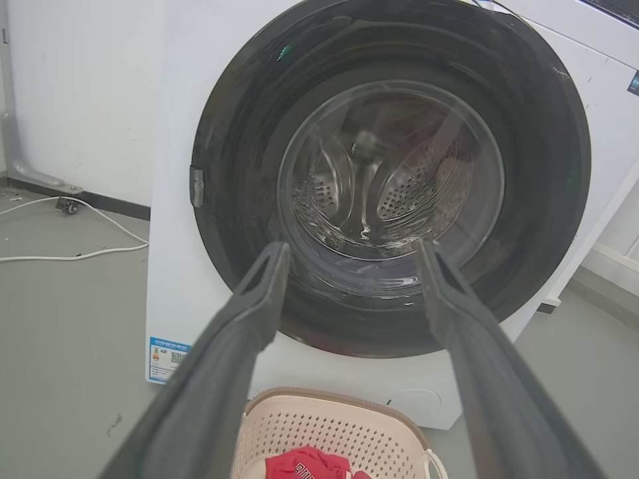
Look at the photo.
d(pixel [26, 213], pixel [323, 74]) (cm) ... 111.0
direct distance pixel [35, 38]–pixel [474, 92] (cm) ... 116.1
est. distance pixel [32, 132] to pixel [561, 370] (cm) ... 177.8
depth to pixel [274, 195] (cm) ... 44.2
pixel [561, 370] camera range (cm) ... 95.0
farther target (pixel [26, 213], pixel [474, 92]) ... pixel [26, 213]
